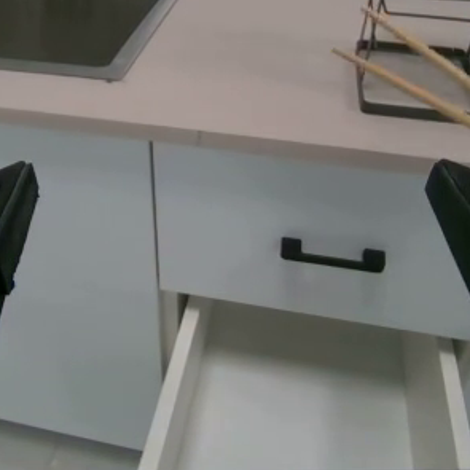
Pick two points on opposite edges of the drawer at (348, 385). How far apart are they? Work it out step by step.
Real span ~ 32.9 cm
Edges: (164, 385), (459, 385)
Span in the image = 459 - 164 = 295 px
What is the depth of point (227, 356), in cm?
75.3
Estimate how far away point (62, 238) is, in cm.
60.1
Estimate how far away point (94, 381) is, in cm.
78.0
